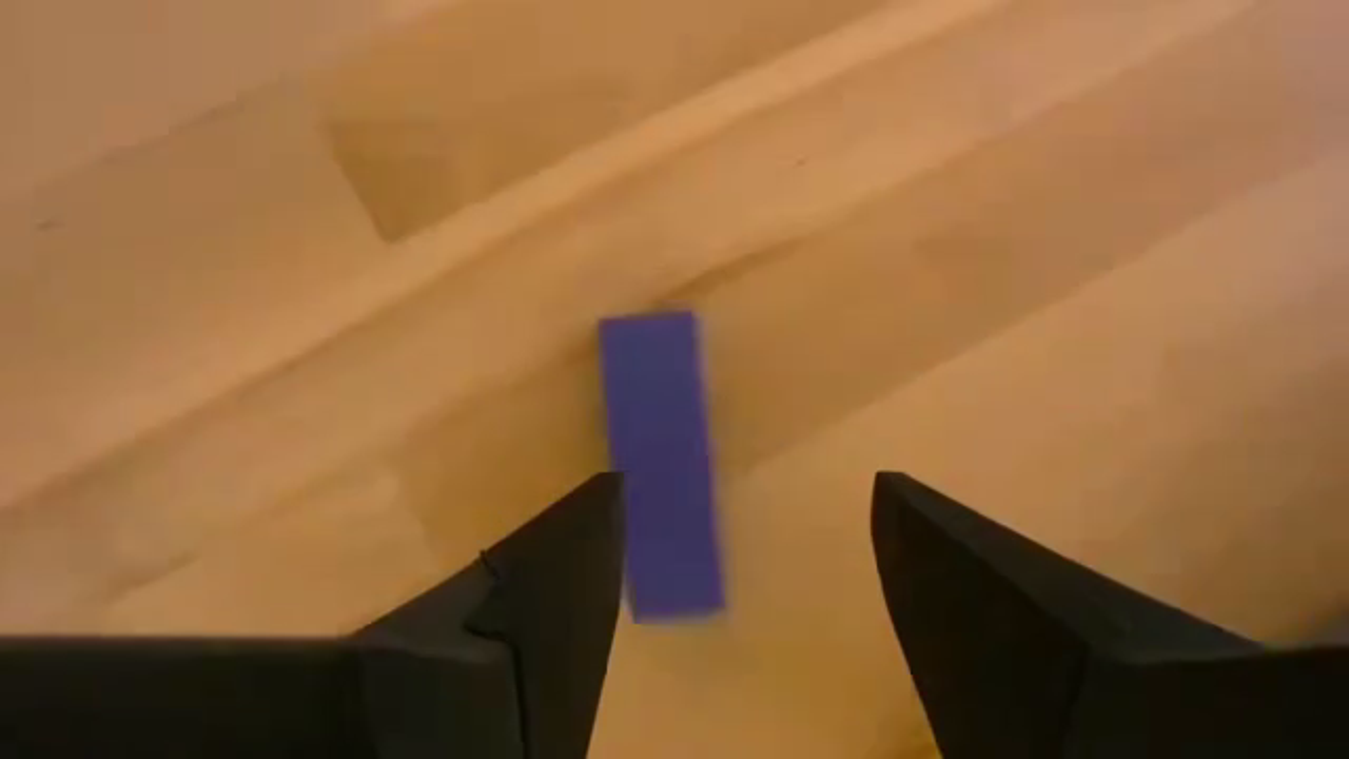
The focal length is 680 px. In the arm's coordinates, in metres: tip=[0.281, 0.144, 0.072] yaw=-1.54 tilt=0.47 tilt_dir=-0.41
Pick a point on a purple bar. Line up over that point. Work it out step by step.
Purple bar: at (658, 464)
Spot straight below the gripper: (661, 477)
Error right in the image ≈ -0.001 m
Error up in the image ≈ 0.003 m
Image right, in the arm's axes = (cos(yaw), sin(yaw)) = (cos(-1.54), sin(-1.54)) = (0.031, -1.000)
Image up, in the arm's axes = (-sin(yaw), cos(yaw)) = (1.000, 0.031)
Move = error right · image right + error up · image up = -0.001 · (0.031, -1.000) + 0.003 · (1.000, 0.031) = (0.003, 0.001) m
Goal = tip + move = (0.281, 0.144) + (0.003, 0.001) = (0.284, 0.145) m
Length of the move = √(0.003² + 0.001²) = 0.003 m
Lined up already (within 0.02 m)? 0.003 < 0.02, so yes
